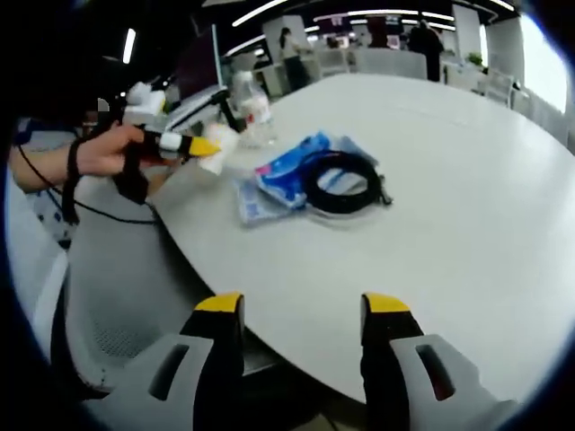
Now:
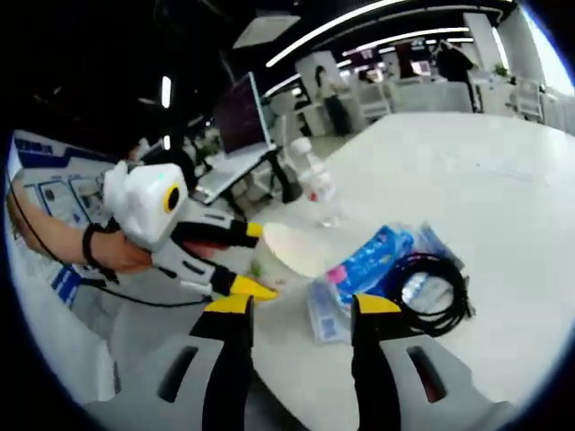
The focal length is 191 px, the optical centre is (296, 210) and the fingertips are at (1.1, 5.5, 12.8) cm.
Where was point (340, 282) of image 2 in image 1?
[265, 175]
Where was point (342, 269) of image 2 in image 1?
[268, 167]
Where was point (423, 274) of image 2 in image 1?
[338, 169]
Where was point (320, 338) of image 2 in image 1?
[244, 216]
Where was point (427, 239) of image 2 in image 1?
[344, 143]
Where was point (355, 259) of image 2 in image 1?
[280, 160]
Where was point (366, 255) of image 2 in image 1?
[289, 157]
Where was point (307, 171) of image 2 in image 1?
[249, 98]
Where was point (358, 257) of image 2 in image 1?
[283, 158]
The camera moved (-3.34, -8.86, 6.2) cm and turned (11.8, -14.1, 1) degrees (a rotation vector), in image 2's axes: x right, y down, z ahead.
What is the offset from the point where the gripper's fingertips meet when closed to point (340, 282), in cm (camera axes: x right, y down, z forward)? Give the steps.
Same point in image 1: (265, 175)
Lens distortion: too large to triangulate
Depth ≈ 23.4 cm
Right of the camera ≈ 5.9 cm
Down from the camera ≈ 9.5 cm
From the fingertips = (right, down, depth) − fingertips = (5.9, 9.5, 23.4) − (1.1, 5.5, 12.8) = (4.8, 4.0, 10.6) cm
Would closing now pinch that exact spot? no
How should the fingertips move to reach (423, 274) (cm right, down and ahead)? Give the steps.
Same point in image 1: (338, 169)
Lens distortion: too large to triangulate
Depth ≈ 19.3 cm
Right of the camera ≈ 16.2 cm
Down from the camera ≈ 8.2 cm
From the fingertips = (right, down, depth) − fingertips = (16.2, 8.2, 19.3) − (1.1, 5.5, 12.8) = (15.1, 2.7, 6.5) cm
Would closing now pinch that exact spot? no
